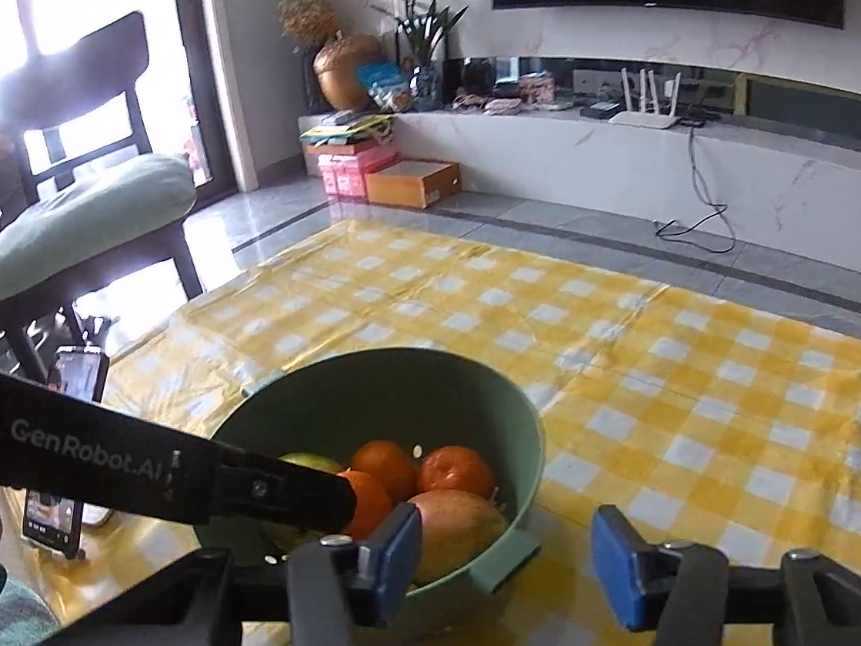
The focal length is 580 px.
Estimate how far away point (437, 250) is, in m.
0.684
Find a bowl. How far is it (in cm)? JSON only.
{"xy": [412, 398], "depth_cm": 37.7}
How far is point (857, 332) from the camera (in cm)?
119.9
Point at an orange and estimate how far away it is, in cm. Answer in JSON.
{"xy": [455, 467], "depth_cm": 33.5}
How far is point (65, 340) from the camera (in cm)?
124.1
